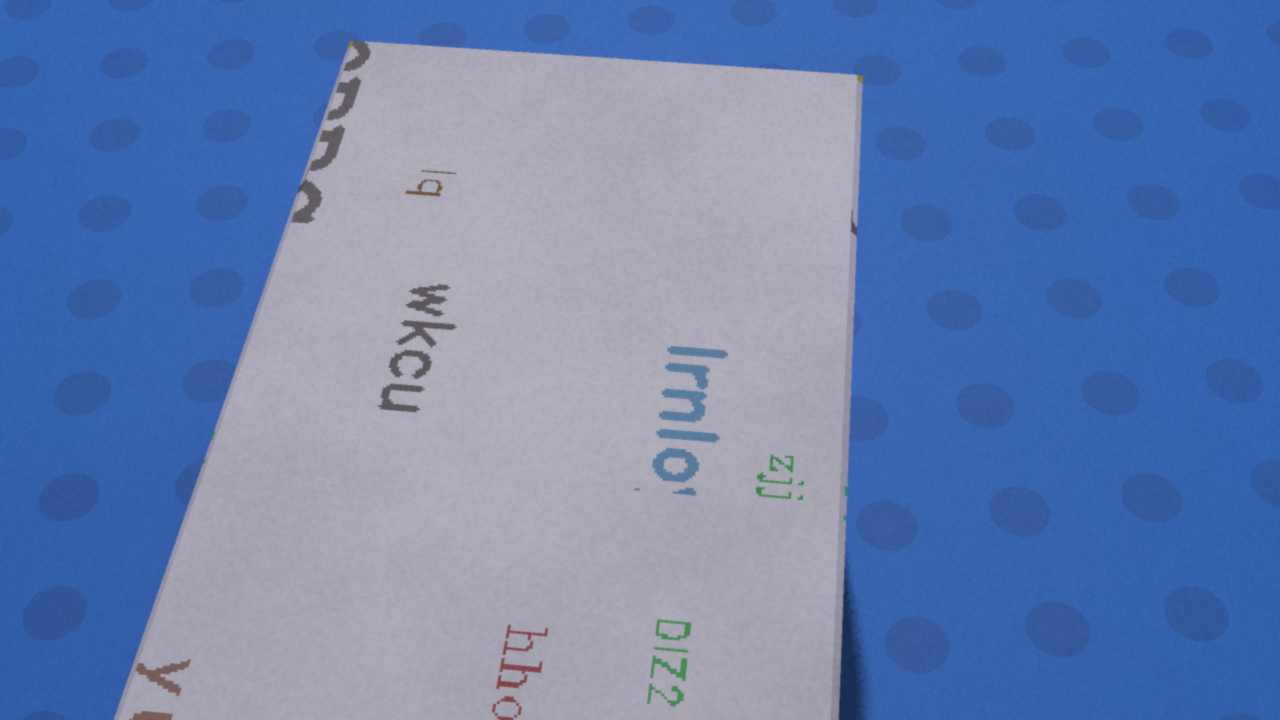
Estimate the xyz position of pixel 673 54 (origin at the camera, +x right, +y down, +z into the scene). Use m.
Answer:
(0.007, -0.061, 0.324)

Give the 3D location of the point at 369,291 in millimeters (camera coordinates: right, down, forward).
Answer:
(-31, -8, 190)

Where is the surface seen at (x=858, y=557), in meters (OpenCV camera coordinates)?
(0.033, 0.030, 0.249)

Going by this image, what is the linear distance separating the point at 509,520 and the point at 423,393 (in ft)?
0.07

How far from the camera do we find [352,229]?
0.20 metres

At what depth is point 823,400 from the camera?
0.18 metres

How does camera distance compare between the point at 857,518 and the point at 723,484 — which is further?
the point at 857,518

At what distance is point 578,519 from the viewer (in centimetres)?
16.9

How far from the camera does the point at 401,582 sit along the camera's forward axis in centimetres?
16.4

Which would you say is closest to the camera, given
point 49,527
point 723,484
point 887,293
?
point 723,484

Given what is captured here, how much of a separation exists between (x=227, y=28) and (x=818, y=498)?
206mm

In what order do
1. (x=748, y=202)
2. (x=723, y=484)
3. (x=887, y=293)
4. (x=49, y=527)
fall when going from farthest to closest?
(x=887, y=293), (x=49, y=527), (x=748, y=202), (x=723, y=484)

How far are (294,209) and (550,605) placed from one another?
0.07 m

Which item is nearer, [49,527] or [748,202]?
[748,202]

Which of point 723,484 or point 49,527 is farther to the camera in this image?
point 49,527

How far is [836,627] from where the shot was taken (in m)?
0.16

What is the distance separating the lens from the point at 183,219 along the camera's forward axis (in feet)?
0.97

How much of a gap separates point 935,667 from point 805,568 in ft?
0.26

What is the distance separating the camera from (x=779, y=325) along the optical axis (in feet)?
0.61

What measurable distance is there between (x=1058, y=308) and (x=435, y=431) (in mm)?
141

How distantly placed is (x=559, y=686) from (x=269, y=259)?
0.501 feet

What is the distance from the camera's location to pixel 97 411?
0.27 meters

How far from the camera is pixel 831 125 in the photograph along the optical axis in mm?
207
